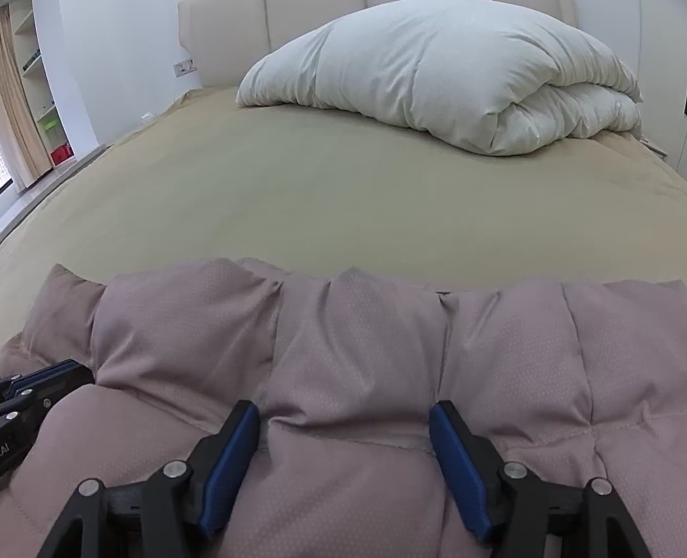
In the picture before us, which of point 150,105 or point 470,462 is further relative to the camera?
point 150,105

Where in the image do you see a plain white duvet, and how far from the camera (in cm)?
[447, 73], 34.6 cm

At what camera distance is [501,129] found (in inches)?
13.82

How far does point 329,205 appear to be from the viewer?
0.993 feet

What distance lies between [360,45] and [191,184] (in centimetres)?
35.6

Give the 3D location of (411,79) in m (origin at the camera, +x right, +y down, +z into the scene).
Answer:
(0.094, -0.289, 0.390)

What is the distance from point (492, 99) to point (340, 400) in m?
0.392

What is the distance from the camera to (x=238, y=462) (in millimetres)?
79

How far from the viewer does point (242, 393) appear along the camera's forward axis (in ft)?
0.401

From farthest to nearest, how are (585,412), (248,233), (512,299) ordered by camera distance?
(248,233) → (512,299) → (585,412)

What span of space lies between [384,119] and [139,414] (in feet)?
1.711

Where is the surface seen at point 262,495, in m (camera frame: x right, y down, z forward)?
(-0.023, 0.059, 0.073)

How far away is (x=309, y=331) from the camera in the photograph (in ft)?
0.393

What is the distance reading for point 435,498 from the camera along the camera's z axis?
0.076 metres

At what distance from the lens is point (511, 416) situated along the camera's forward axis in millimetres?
96

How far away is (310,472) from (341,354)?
0.044m

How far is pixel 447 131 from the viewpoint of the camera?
395mm

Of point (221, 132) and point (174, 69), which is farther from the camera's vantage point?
point (174, 69)
